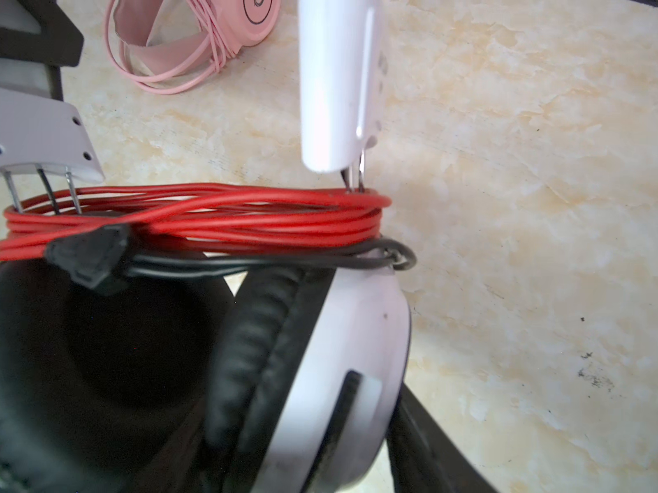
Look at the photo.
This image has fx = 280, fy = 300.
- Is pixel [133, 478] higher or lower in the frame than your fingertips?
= lower
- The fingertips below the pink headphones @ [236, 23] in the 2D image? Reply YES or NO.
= YES
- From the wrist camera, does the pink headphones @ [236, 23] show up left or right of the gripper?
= left
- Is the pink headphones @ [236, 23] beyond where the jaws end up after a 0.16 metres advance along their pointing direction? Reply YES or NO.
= YES
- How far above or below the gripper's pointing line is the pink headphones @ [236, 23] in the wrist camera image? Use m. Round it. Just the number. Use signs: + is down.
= -0.14
